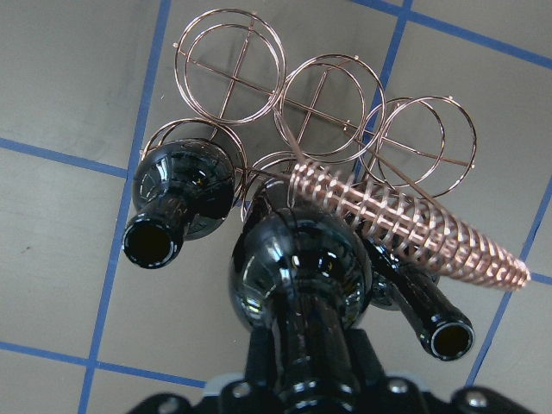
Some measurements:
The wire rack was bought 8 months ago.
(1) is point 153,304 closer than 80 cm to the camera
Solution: yes
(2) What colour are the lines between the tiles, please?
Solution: Blue
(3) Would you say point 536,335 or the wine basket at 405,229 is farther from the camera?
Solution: point 536,335
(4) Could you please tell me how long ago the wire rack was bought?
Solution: 8 months ago
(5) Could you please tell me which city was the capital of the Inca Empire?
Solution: Cusco was the capital of the Inca Empire.
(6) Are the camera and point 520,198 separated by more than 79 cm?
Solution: no
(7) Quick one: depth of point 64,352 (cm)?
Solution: 47.5 cm
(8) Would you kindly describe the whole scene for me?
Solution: The view looks down on a copper-coloured wire rack with round rings and a coiled handle, standing on a tiled surface. Dark, glossy bottles are around the rack, with some of its rings empty. Part of a black gripper is visible at the bottom edge, by the middle bottle.
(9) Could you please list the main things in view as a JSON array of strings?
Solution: ["dark bottles", "copper-coloured wire rack", "tiled surface", "black gripper"]
